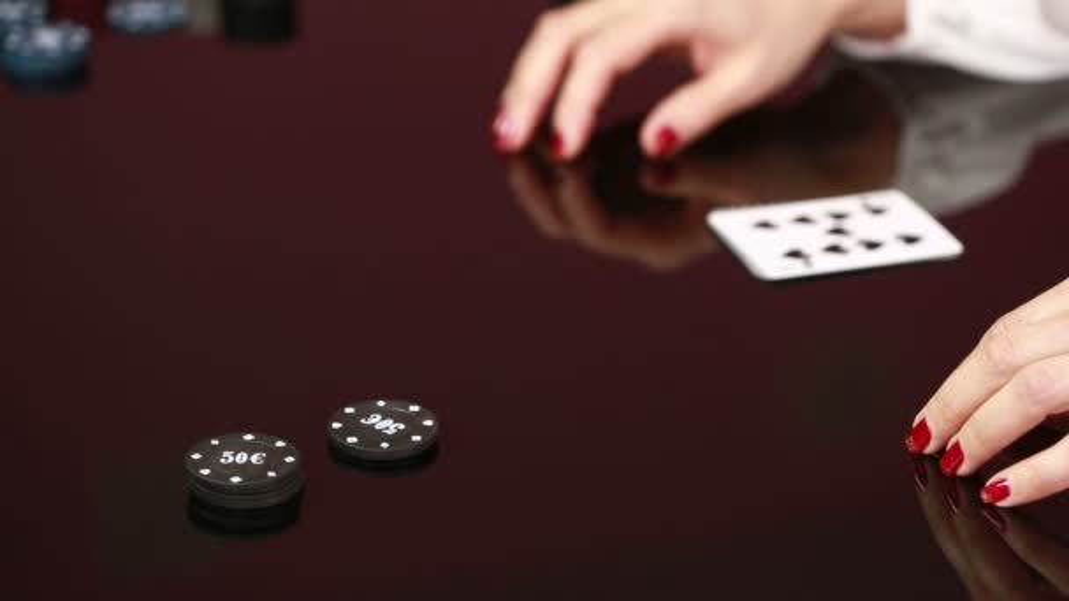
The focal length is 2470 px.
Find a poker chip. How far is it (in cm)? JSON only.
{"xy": [245, 471], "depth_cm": 77.7}
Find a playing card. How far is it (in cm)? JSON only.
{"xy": [832, 234], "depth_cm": 97.0}
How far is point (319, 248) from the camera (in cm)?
96.6
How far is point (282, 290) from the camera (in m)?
0.93
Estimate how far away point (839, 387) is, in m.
0.85
